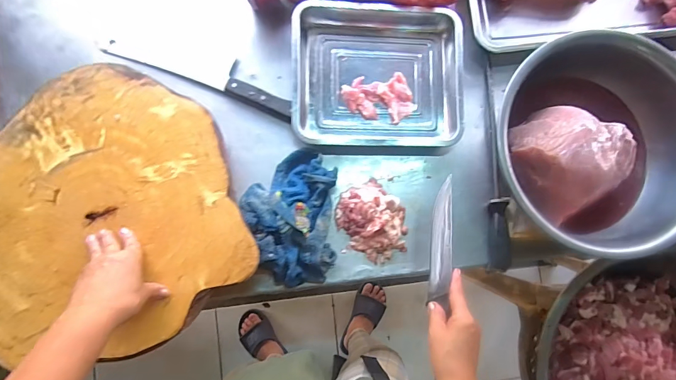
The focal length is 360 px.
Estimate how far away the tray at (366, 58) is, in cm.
67.1
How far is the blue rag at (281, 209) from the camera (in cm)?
61.6
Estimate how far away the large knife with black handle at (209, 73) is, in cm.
64.5
